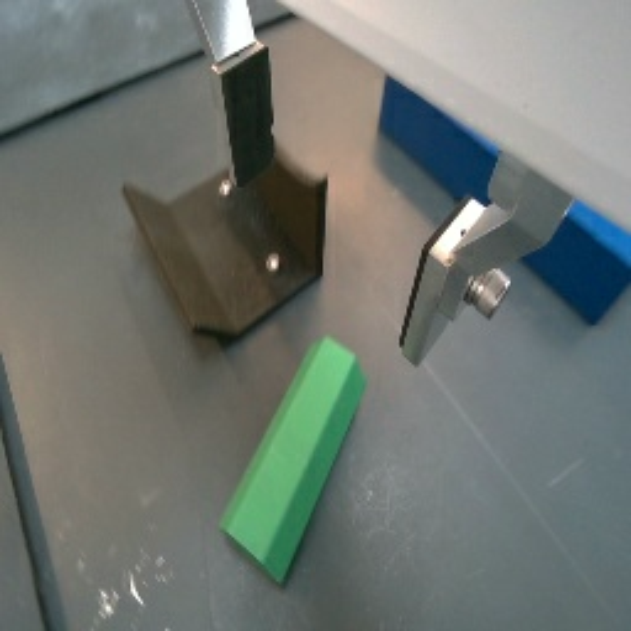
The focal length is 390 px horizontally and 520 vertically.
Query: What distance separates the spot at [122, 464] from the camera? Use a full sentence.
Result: Measured from the camera, the spot at [122, 464] is 239 mm away.
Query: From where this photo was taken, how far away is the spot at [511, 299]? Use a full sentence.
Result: Along the camera's viewing axis, the spot at [511, 299] is 296 mm out.
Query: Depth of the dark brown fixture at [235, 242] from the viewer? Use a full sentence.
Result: The dark brown fixture at [235, 242] is at a depth of 307 mm.
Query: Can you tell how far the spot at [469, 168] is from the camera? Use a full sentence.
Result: Relative to the camera, the spot at [469, 168] sits at a depth of 317 mm.
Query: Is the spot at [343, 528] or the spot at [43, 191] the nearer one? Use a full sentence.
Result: In the comparison between the spot at [343, 528] and the spot at [43, 191], the closer to the camera is the spot at [343, 528].
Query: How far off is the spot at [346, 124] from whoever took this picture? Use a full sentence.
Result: In camera coordinates, the spot at [346, 124] has a depth of 384 mm.
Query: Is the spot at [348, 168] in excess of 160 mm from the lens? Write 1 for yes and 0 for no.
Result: 1
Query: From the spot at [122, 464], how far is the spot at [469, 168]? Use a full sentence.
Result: A straight line from the spot at [122, 464] to the spot at [469, 168] would be 308 mm long.
